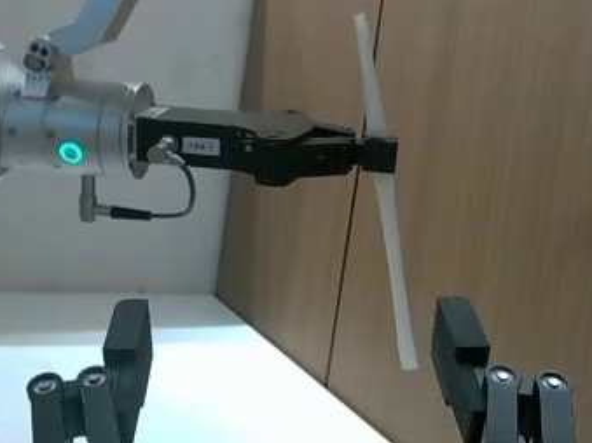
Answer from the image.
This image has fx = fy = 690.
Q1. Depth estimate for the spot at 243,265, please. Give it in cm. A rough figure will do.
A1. Approximately 105 cm

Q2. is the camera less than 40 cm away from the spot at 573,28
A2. No

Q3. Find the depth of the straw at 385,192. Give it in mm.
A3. Approximately 392 mm

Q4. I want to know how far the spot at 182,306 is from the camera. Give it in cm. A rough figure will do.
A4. Approximately 105 cm

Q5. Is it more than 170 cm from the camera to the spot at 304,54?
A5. No

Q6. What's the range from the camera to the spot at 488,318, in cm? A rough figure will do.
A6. Approximately 60 cm

